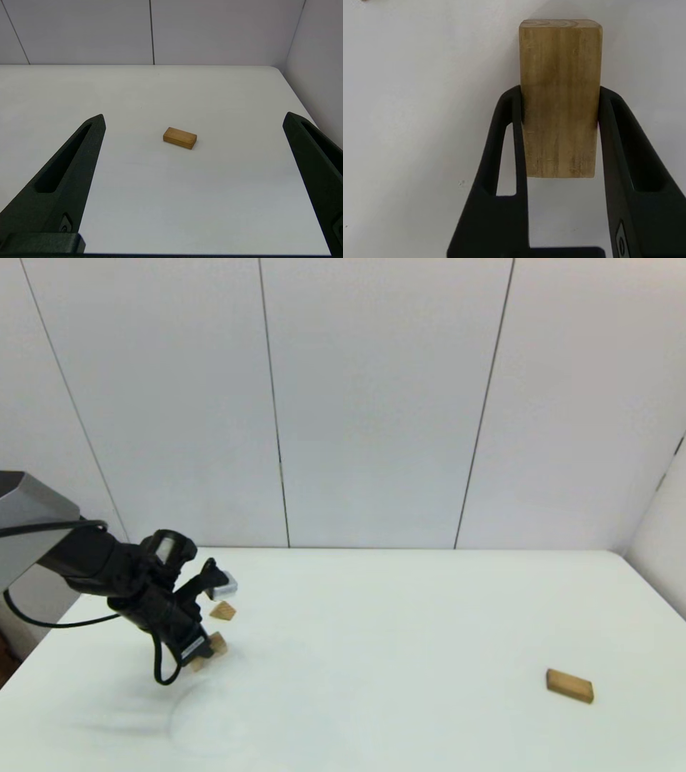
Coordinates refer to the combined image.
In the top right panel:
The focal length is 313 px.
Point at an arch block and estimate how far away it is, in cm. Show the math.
Pixel: (560, 97)
Edges: (521, 97), (598, 99)
Apparent span = sqrt((598 - 521)**2 + (99 - 97)**2) = 77 px
Real span ~ 2.8 cm
Distance = focal length * real span / apparent span = 313 * 2.8 / 77 = 11.4 cm
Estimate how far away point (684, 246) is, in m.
0.062
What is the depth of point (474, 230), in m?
0.069
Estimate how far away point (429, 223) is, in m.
0.179
